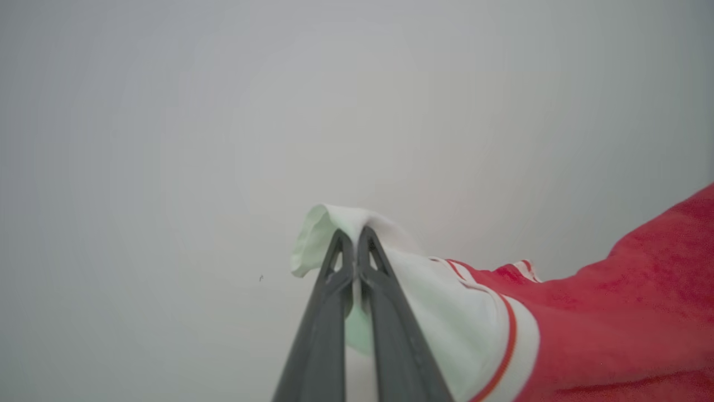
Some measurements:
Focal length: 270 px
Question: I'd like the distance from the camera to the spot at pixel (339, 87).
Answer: approx. 354 mm

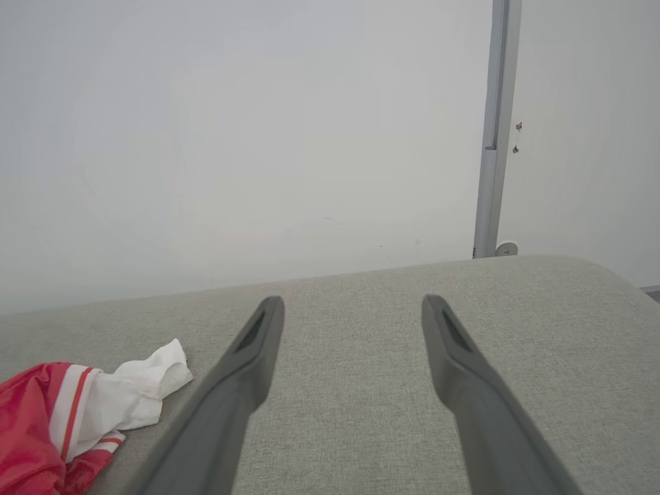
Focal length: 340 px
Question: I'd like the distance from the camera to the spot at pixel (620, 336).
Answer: approx. 290 mm

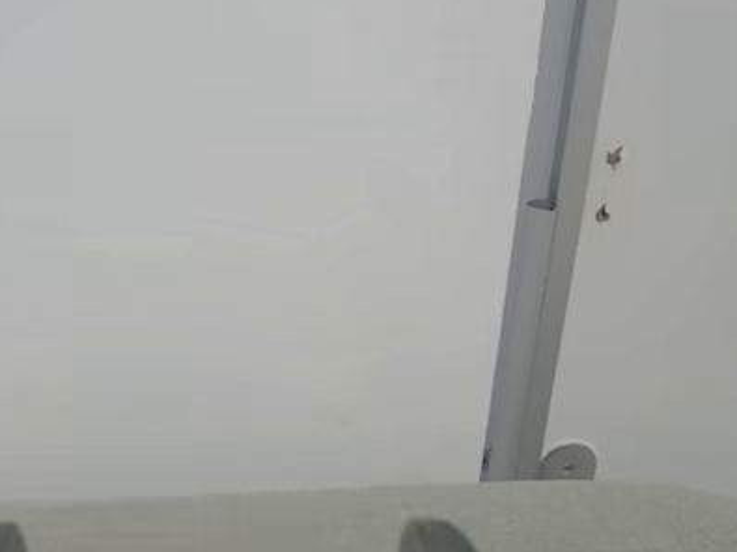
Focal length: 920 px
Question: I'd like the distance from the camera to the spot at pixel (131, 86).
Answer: approx. 552 mm

